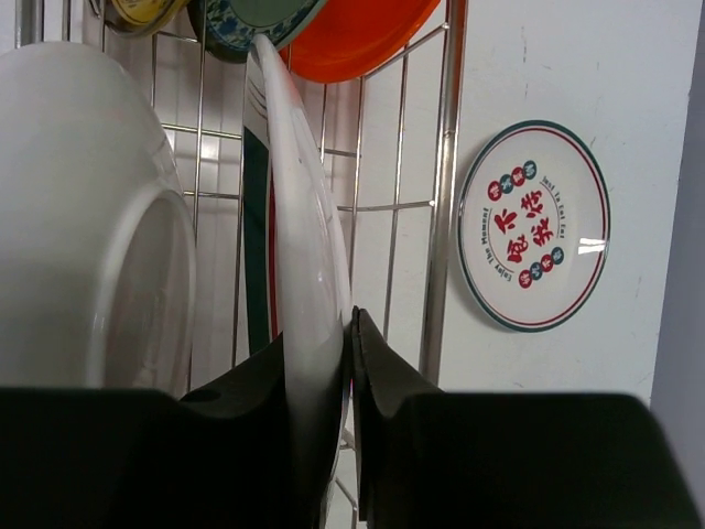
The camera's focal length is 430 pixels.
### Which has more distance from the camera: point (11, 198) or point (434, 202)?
point (434, 202)

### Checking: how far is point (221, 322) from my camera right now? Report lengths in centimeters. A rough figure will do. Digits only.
31

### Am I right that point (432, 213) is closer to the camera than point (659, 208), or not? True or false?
true

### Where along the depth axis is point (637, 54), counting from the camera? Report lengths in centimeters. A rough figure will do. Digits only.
48

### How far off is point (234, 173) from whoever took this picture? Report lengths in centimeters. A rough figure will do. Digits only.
30

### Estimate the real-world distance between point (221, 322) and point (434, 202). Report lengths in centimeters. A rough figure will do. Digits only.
18

